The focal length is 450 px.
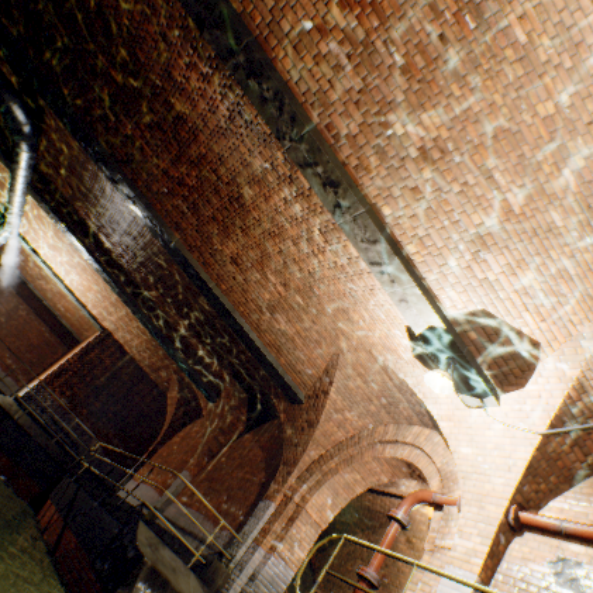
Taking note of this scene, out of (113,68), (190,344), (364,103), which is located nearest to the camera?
(364,103)

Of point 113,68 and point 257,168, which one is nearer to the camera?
point 257,168

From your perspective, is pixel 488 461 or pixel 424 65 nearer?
pixel 424 65

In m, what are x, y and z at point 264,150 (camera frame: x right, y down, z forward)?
(-0.49, -2.22, 6.71)

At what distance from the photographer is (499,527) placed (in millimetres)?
6184

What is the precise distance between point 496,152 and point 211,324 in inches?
355

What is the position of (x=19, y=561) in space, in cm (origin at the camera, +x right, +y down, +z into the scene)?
(-649, 616, 1063)

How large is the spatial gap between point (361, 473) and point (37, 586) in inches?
264

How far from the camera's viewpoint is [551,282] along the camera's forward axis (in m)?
5.45

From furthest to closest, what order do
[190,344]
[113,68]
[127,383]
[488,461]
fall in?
[127,383], [190,344], [113,68], [488,461]

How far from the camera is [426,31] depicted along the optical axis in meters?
4.52

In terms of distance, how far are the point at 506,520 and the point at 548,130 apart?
5.01 m

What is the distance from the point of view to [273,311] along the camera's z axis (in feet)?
31.7

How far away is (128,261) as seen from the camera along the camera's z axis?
12.9 meters

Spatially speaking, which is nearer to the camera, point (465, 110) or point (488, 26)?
point (488, 26)

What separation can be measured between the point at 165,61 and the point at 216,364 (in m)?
8.94

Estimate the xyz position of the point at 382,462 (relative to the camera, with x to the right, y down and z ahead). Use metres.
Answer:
(1.77, 3.42, 9.45)

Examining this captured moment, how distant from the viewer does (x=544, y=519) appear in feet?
19.5

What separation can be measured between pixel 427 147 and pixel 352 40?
4.77 feet

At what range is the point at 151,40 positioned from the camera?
6.87 m

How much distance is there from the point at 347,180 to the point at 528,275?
252 cm

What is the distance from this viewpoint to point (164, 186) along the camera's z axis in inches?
356

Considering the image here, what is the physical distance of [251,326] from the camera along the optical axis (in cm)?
1027
